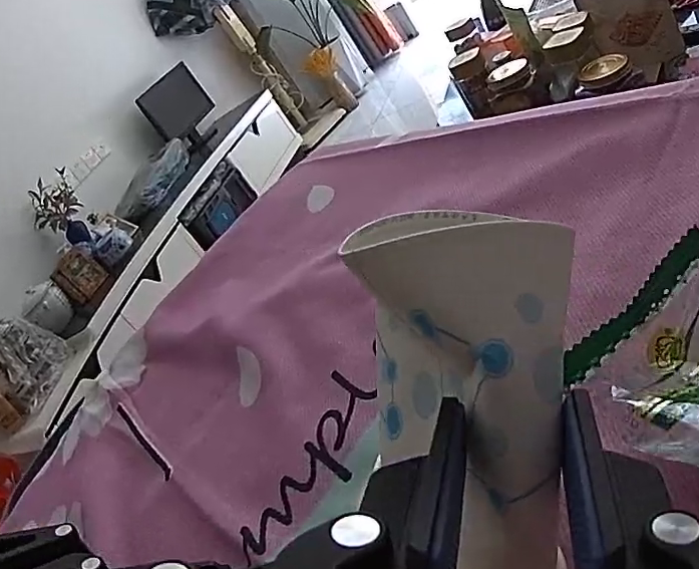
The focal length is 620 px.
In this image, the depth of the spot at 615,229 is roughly 218 mm.
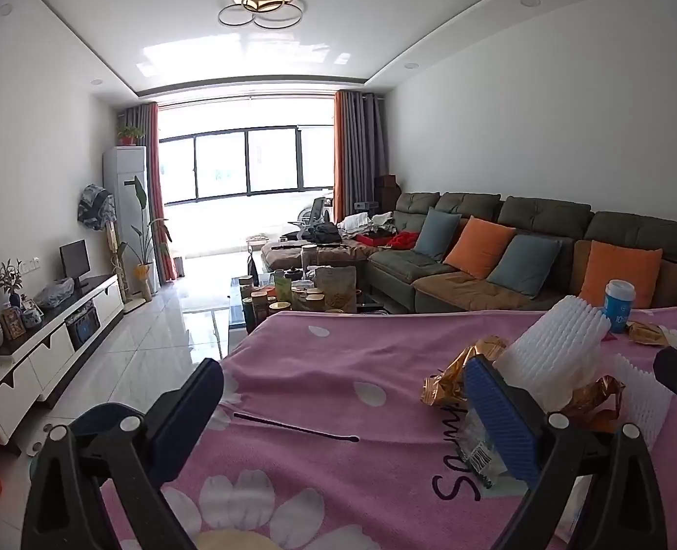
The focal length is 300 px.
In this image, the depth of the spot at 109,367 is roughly 1493 mm.
